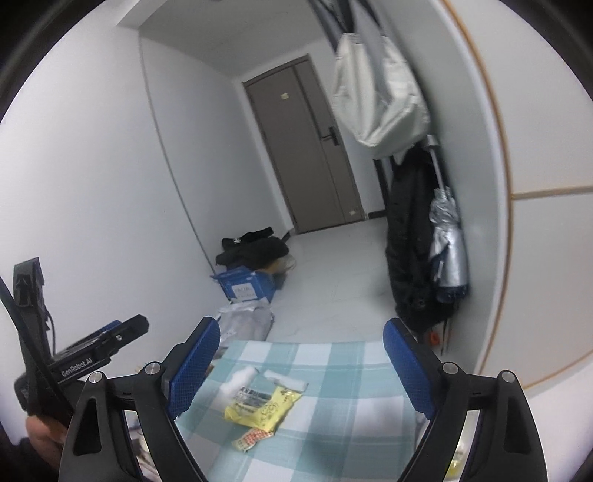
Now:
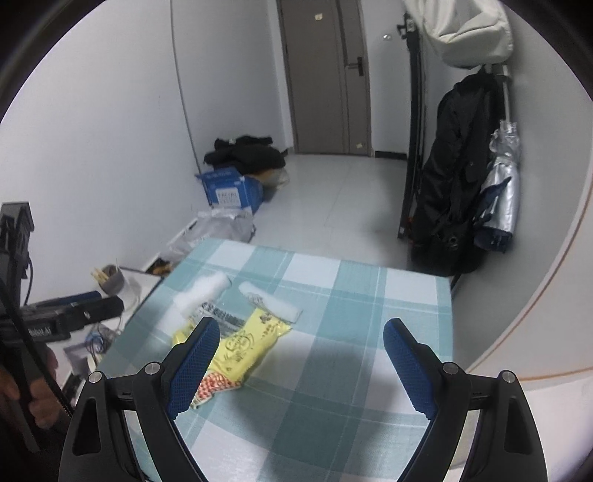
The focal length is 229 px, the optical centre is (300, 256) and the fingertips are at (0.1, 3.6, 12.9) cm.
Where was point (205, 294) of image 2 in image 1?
[241, 382]
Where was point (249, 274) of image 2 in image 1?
[270, 364]
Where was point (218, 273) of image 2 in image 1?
[248, 366]
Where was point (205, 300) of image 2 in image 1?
[243, 386]
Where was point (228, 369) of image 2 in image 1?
[263, 425]
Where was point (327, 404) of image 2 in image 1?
[328, 436]
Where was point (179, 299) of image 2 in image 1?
[223, 387]
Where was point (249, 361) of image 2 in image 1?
[276, 418]
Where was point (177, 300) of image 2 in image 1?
[222, 388]
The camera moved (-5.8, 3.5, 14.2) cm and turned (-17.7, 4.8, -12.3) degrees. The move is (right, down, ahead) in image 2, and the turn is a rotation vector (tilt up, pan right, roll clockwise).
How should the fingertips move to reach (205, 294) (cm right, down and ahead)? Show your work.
Same point in image 1: (241, 382)
Lens distortion: too large to triangulate
Estimated depth ≈ 28.6 cm
Right of the camera ≈ -12.9 cm
Down from the camera ≈ 5.1 cm
Offset = (right, down, depth) - fingertips = (-12.9, 5.1, 28.6) - (0.1, 3.6, 12.9) = (-13.0, 1.5, 15.7) cm
Between the fingers? no
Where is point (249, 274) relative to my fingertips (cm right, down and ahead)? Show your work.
Same point in image 1: (270, 364)
Lens distortion: small
Corrected for the turn = (270, 364) rotated by (17.7, -4.8, 12.3) degrees = (240, 278)
Disparity in x = 240 - 249 = -9 px, too small to triangulate
Estimated depth ≈ 33.3 cm
Right of the camera ≈ -7.6 cm
Down from the camera ≈ 2.7 cm
Offset = (right, down, depth) - fingertips = (-7.6, 2.7, 33.3) - (0.1, 3.6, 12.9) = (-7.7, -0.9, 20.4) cm
Between the fingers? no
